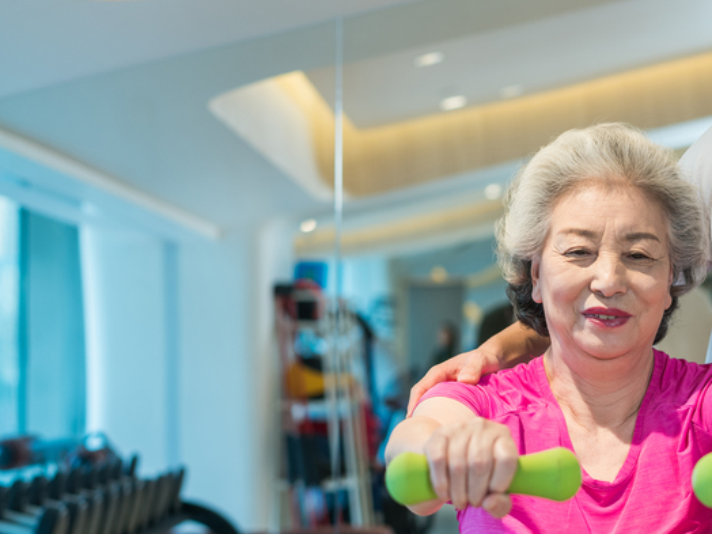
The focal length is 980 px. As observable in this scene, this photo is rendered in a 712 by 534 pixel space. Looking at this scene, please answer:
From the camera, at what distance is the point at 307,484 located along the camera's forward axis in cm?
387

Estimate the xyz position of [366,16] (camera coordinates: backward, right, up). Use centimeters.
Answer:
(-304, 4, 76)

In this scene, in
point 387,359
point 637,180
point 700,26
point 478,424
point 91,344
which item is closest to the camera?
point 478,424

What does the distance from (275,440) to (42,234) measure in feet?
6.94

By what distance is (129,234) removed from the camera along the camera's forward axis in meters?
5.45

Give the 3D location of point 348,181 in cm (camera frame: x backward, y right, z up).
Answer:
(-318, -2, 27)

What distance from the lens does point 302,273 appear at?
11.5ft

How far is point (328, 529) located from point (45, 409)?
2510 millimetres

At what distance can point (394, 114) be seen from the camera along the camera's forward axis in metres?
3.10

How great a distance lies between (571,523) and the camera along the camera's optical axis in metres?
1.15

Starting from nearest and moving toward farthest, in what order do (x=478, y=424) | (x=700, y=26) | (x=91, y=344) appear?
(x=478, y=424)
(x=700, y=26)
(x=91, y=344)

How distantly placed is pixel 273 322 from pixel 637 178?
10.2ft

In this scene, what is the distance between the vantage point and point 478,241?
2.93 m

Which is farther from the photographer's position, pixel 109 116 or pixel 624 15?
pixel 109 116

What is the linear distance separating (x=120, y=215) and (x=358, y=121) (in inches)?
83.0

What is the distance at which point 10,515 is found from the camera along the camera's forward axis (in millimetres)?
3533

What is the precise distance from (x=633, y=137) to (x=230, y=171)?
2.93 metres

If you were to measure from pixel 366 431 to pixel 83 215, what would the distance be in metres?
2.42

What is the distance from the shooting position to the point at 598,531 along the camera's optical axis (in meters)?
1.15

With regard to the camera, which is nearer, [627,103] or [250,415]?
[627,103]

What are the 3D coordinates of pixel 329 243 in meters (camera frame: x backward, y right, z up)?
(-3.25, -0.08, 0.07)

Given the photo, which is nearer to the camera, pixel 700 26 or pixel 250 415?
pixel 700 26

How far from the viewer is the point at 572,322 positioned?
48.1 inches
